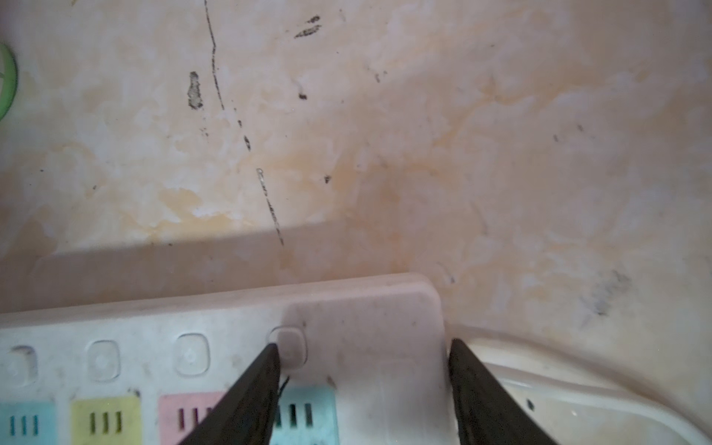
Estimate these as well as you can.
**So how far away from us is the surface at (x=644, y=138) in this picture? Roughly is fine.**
About 11 cm from the camera.

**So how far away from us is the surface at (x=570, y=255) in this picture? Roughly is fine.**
About 11 cm from the camera.

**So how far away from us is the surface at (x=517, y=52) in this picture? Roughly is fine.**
About 12 cm from the camera.

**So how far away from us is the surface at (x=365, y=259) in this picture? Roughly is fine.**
About 13 cm from the camera.

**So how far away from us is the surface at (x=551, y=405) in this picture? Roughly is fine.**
About 11 cm from the camera.

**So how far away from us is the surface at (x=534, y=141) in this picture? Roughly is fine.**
About 12 cm from the camera.

